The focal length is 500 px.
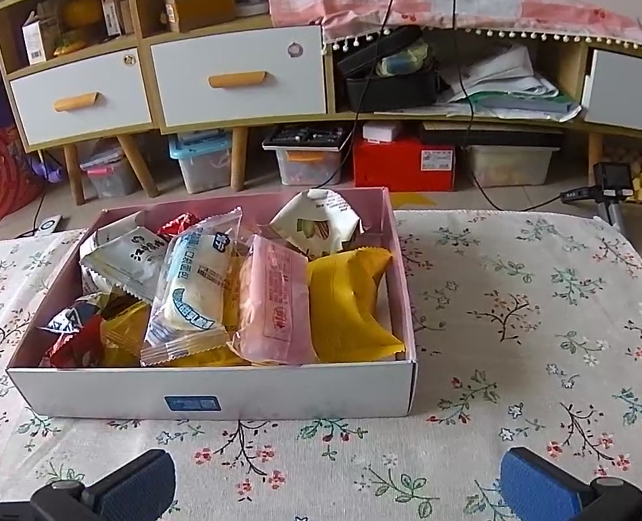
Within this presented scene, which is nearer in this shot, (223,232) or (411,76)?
(223,232)

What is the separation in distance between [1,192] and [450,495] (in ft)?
4.678

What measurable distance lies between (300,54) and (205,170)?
37.7 centimetres

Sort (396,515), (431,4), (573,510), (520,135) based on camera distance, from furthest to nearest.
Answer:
(520,135), (431,4), (396,515), (573,510)

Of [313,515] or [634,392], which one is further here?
[634,392]

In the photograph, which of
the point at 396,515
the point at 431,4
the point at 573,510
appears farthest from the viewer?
the point at 431,4

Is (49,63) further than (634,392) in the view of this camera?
Yes

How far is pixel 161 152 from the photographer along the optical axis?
1.210 m

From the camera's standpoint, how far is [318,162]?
113.5 centimetres

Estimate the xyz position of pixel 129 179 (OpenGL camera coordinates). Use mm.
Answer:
(-486, 218, -1216)

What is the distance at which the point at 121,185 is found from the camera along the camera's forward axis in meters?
1.213

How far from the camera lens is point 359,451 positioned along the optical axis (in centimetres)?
25.8

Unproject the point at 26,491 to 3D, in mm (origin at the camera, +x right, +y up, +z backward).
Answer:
(-182, -133, -245)

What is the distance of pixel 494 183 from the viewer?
1.117m

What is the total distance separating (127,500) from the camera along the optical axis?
3.66 inches

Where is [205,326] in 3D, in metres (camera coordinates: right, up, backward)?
(-0.061, -0.033, -0.259)

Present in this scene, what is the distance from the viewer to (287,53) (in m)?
0.960

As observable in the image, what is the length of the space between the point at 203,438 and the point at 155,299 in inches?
3.37

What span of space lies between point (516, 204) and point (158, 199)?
2.762 feet

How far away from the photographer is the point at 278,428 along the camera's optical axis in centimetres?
27.3

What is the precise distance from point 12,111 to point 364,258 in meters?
1.117

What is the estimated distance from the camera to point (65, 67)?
0.982 meters

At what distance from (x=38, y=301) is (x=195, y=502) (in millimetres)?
263
